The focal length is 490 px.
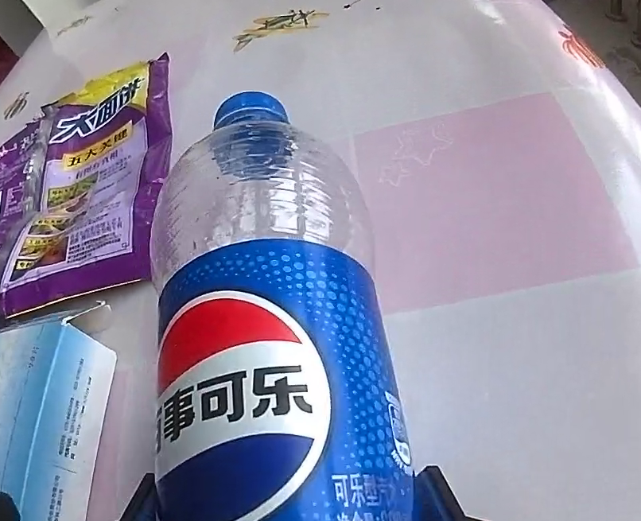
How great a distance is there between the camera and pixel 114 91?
1.017 feet

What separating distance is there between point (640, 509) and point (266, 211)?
0.126 m

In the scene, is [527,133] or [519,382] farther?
[527,133]

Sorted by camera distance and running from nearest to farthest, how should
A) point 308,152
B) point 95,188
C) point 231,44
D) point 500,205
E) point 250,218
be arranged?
point 250,218 → point 308,152 → point 500,205 → point 95,188 → point 231,44

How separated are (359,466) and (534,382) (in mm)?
71

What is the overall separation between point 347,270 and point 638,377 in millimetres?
92

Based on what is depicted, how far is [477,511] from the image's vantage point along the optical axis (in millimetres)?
113

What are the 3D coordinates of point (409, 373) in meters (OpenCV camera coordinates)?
(0.027, 0.033, 0.143)

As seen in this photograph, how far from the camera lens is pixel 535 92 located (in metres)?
0.200

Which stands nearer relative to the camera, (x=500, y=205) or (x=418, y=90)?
(x=500, y=205)

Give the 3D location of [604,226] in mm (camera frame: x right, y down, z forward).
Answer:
(99, -16, 152)

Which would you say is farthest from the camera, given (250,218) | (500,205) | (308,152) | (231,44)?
(231,44)

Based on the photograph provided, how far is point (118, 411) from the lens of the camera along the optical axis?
16.9cm

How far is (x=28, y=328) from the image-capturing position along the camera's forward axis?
0.562 ft

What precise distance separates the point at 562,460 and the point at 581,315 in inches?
1.82

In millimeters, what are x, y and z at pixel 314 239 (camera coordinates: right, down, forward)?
(-1, -5, 117)

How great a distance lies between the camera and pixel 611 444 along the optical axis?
111 millimetres

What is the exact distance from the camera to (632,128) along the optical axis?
0.175 meters

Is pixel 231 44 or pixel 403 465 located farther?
pixel 231 44

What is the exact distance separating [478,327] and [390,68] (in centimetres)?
15.5

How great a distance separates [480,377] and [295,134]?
91 millimetres

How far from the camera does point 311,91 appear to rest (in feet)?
0.819

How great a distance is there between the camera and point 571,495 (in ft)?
0.349
